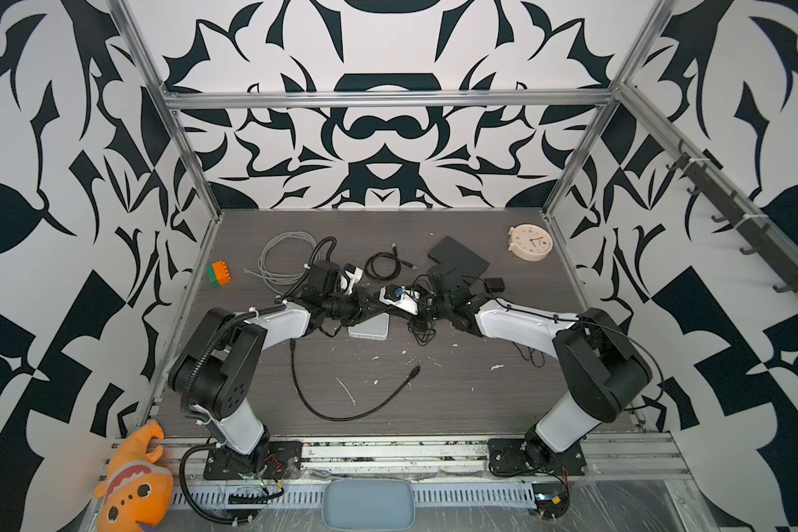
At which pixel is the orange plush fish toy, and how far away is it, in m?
(136, 494), 0.633 m
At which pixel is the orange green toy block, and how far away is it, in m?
(218, 272), 1.052 m
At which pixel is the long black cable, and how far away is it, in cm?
(293, 340), 92.3 cm
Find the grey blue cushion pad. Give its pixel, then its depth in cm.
(349, 505), 68.0 cm
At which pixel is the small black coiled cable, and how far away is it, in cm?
(385, 266), 109.6 cm
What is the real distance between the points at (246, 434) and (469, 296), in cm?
49.6
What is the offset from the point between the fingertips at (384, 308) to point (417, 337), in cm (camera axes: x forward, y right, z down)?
4.7, 9.1, 8.4
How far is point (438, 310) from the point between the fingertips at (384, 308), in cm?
16.4
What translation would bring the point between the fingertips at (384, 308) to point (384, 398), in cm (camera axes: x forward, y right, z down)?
-4.4, -0.1, 20.5
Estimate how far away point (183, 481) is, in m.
0.690
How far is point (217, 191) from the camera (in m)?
1.225
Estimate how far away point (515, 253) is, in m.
1.117
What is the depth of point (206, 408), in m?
0.464
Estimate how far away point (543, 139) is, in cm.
109.0
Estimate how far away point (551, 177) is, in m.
1.197
